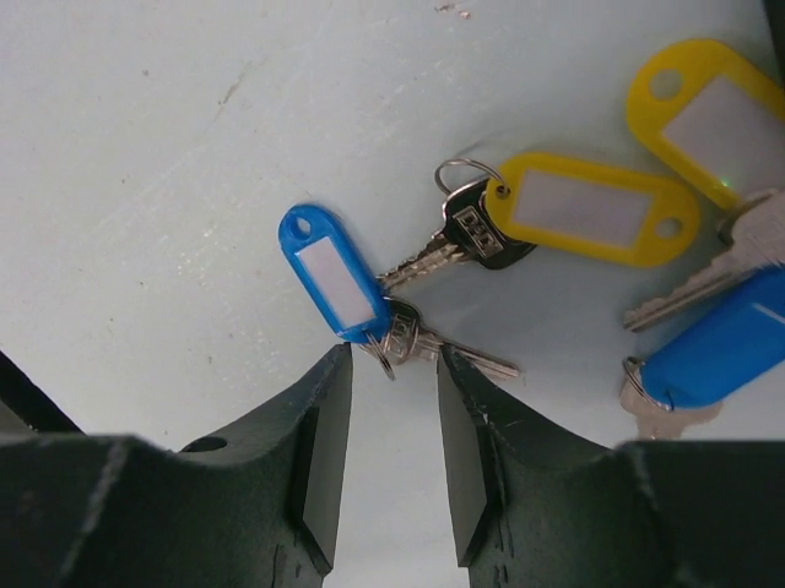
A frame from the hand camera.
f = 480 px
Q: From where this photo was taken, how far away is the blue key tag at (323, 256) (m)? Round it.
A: Approx. 0.15 m
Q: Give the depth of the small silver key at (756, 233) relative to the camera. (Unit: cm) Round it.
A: Approx. 10 cm
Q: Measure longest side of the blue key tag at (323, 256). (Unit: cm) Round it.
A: Approx. 5 cm
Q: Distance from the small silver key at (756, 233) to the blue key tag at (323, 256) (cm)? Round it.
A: Approx. 11 cm
